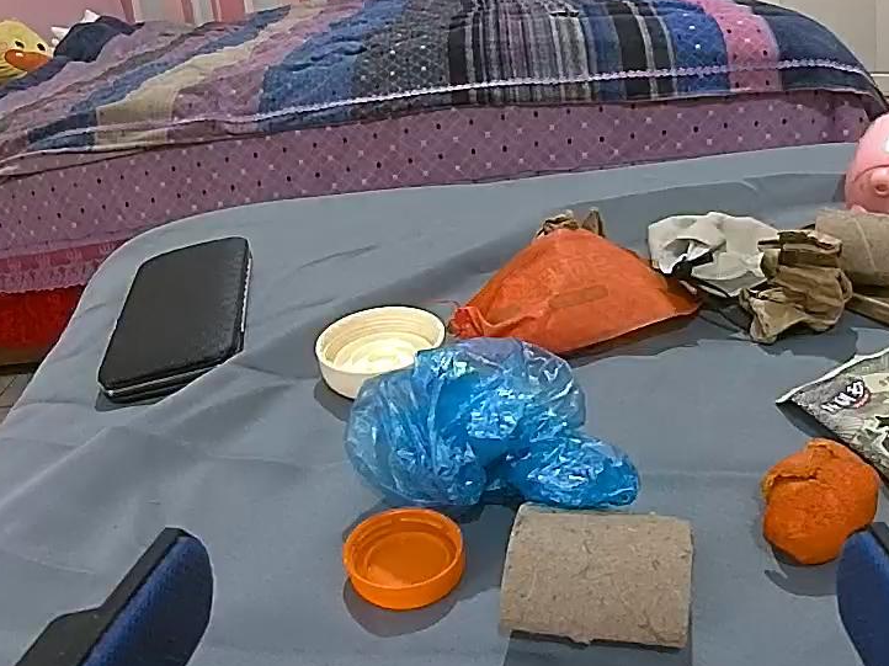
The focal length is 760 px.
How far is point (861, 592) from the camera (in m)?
0.101
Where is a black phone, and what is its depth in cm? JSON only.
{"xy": [181, 320], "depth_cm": 39.4}
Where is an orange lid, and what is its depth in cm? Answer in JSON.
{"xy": [406, 559], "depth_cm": 24.6}
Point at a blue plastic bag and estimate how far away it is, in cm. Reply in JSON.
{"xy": [482, 420], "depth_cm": 25.0}
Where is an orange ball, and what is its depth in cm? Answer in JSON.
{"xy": [824, 493], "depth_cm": 22.5}
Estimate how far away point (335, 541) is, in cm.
26.1
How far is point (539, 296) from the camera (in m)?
0.355
